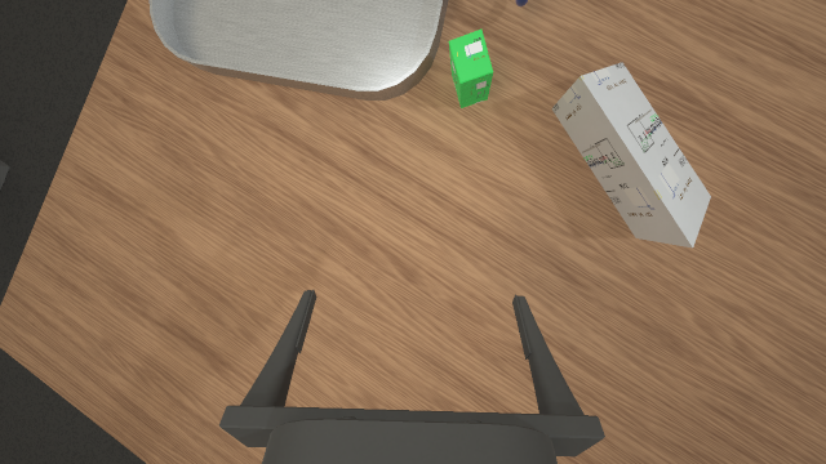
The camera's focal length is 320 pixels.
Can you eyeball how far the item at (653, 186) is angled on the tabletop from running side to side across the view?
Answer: 57 degrees
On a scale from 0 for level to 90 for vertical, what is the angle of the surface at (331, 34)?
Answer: 0 degrees
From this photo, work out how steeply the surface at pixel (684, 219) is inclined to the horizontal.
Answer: 47 degrees
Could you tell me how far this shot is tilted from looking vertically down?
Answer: 10 degrees
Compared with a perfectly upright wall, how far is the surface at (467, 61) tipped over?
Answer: 90 degrees
